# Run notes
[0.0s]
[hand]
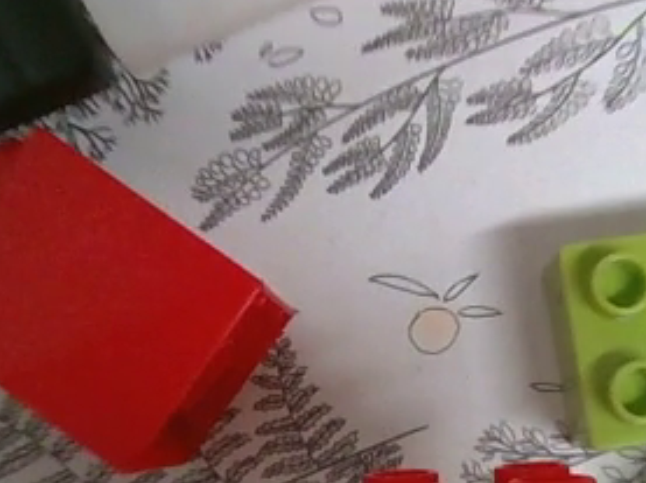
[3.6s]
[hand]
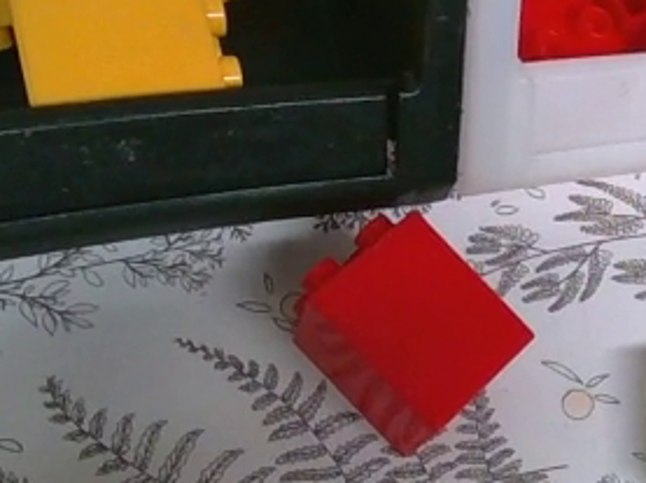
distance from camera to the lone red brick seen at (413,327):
0.188 m
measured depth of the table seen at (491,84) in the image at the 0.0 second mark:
0.160 m
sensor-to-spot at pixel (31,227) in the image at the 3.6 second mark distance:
0.184 m
